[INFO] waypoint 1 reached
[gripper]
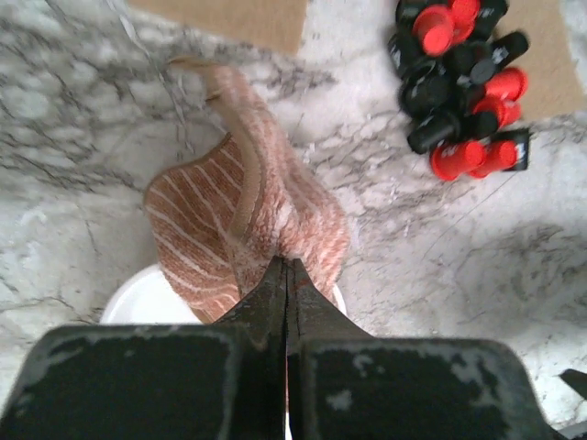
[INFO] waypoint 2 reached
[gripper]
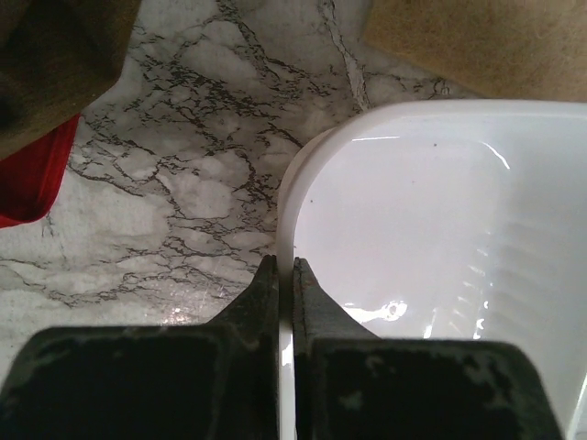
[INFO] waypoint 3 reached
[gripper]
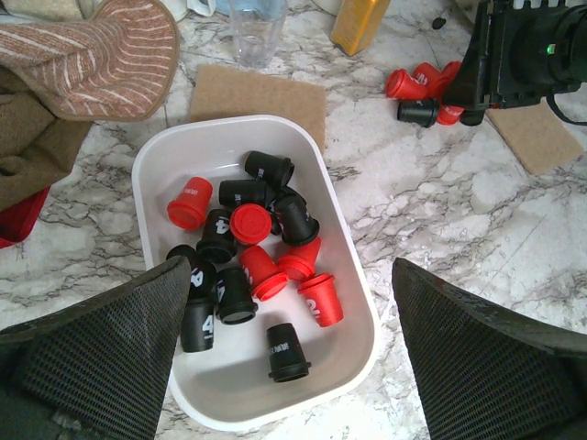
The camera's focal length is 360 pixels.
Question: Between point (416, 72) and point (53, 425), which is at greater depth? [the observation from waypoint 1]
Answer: point (416, 72)

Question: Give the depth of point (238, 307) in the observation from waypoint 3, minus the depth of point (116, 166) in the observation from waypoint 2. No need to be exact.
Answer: 0.12 meters

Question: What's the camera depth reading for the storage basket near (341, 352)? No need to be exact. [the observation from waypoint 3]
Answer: 0.31 meters

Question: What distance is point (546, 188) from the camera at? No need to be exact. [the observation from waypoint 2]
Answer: 0.20 meters

